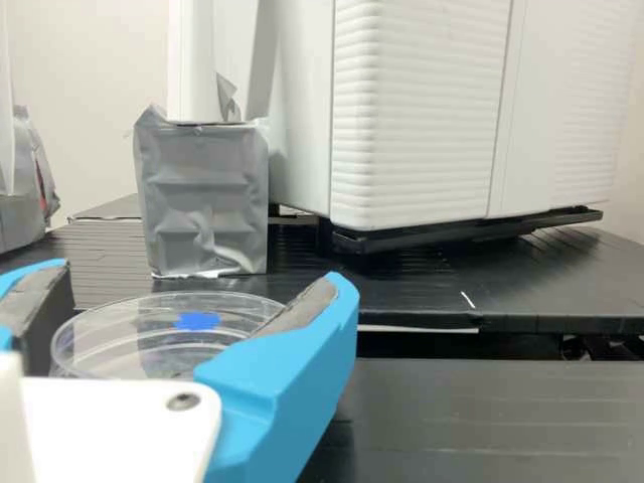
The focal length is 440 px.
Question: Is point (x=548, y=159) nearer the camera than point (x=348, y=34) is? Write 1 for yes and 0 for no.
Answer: 0

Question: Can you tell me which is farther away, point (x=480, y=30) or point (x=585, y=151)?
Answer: Point (x=585, y=151)

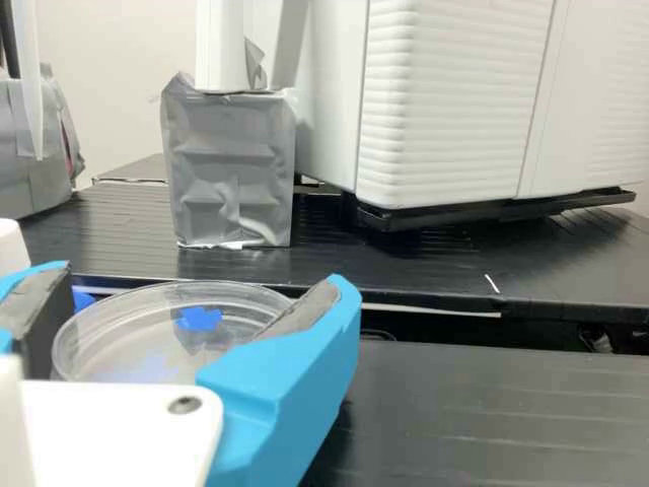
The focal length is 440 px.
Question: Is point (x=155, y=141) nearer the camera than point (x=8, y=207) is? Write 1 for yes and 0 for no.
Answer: 0

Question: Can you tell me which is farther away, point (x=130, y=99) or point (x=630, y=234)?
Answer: Point (x=130, y=99)

